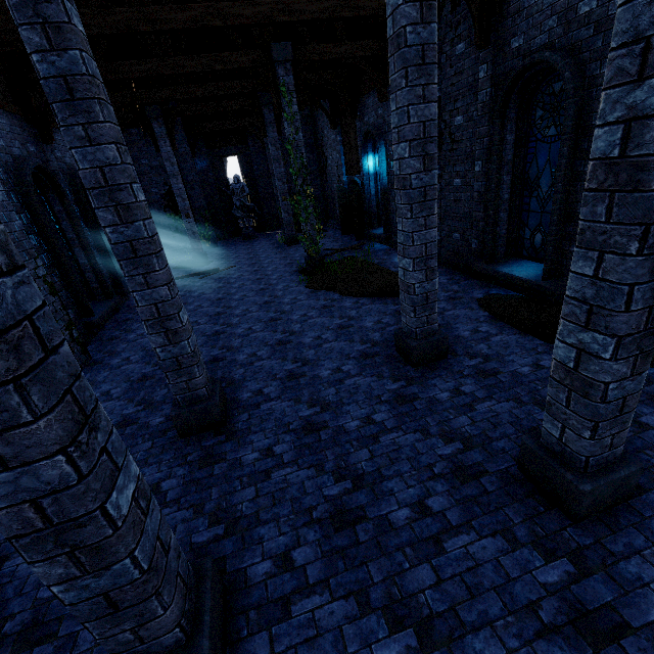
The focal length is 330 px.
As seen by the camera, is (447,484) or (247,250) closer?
(447,484)

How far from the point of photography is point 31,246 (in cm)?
703

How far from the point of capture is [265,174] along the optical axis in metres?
23.3

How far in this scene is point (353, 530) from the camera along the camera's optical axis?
3387 millimetres

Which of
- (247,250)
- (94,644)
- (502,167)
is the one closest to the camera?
(94,644)

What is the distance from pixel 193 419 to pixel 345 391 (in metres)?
2.43

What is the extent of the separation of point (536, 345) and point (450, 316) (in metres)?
1.95

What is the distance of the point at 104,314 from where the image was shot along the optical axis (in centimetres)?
984

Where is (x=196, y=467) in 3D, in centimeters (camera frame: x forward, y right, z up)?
(448, -179, -193)

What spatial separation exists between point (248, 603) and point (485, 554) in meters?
2.20

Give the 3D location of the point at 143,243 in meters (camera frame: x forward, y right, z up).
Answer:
(4.00, -2.24, 1.02)

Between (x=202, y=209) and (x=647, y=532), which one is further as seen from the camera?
(x=202, y=209)

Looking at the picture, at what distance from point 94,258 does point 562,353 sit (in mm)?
12311

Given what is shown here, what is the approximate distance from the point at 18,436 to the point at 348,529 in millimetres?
2995

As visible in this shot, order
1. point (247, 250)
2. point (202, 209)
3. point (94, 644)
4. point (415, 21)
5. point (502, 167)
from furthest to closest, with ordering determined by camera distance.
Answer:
point (202, 209) > point (247, 250) > point (502, 167) > point (415, 21) > point (94, 644)

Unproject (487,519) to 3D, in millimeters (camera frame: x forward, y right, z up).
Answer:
(3289, 1619, -1937)

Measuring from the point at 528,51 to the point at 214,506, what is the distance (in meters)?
9.44

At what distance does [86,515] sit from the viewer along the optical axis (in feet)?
5.60

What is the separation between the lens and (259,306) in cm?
1002

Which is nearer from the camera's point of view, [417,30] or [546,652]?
[546,652]

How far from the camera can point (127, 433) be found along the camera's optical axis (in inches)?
211

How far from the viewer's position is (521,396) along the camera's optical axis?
479cm

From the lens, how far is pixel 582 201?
95.2 inches
